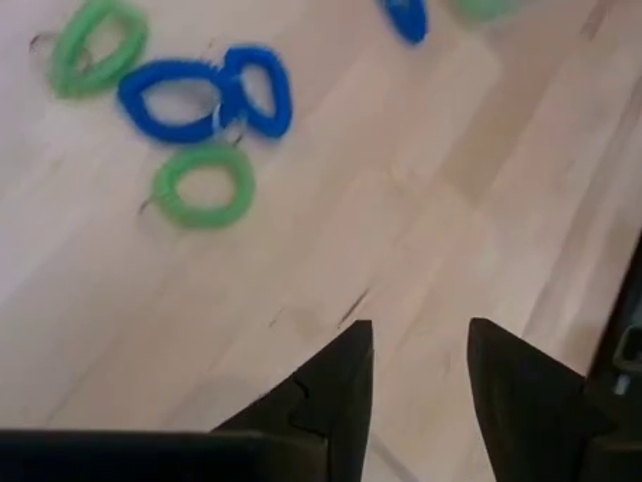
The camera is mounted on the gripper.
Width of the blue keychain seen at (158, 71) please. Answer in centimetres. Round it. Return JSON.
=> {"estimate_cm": 6}
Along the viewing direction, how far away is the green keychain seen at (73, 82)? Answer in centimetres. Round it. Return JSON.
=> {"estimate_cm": 22}
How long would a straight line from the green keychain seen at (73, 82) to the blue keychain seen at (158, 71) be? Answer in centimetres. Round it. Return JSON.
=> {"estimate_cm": 4}
